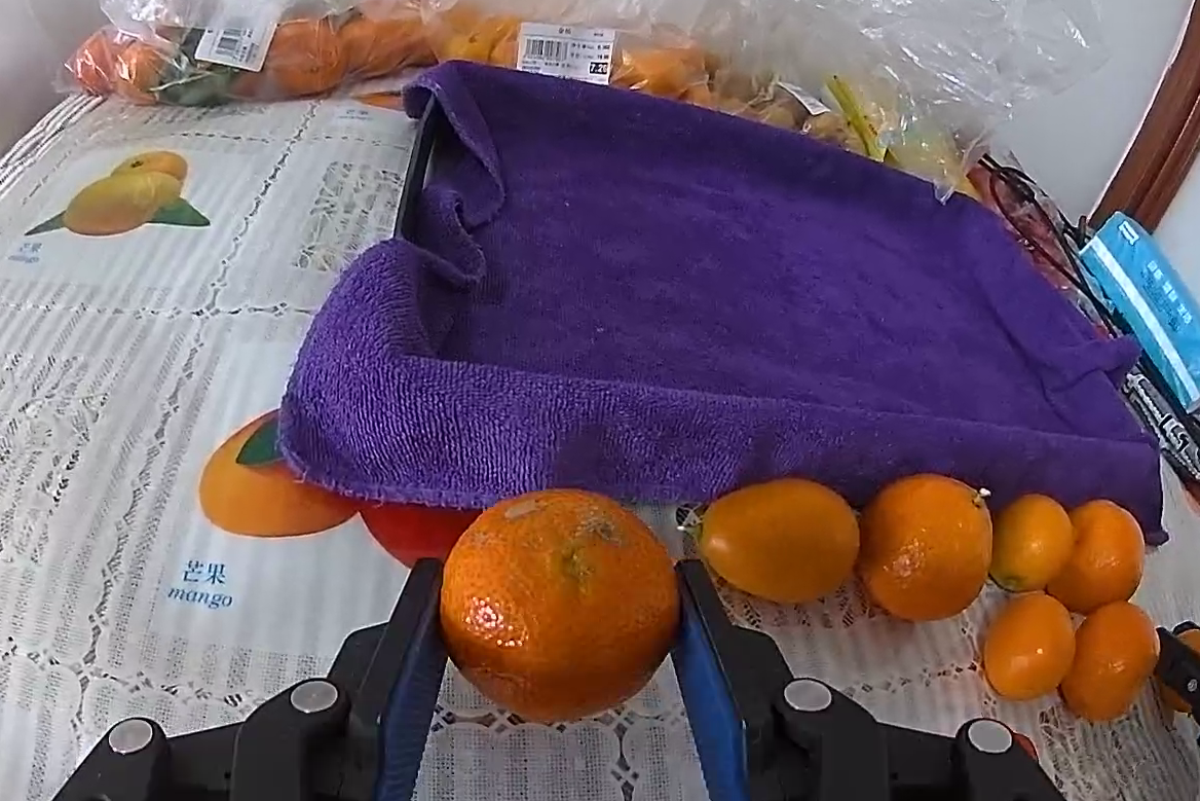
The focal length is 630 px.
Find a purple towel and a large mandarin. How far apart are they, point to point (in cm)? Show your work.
Purple towel: pixel (723, 307), depth ≈ 23.0 cm
Large mandarin: pixel (559, 601), depth ≈ 9.2 cm
Gap across the image ≈ 9.2 cm
Depth gap = 23.0 - 9.2 = 13.8 cm
Distance = √(gap across the image² + depth gap²) = √(9.2² + 13.8²) = 16.6 cm
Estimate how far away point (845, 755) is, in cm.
6.1
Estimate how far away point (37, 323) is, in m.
0.16
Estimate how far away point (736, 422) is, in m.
0.15
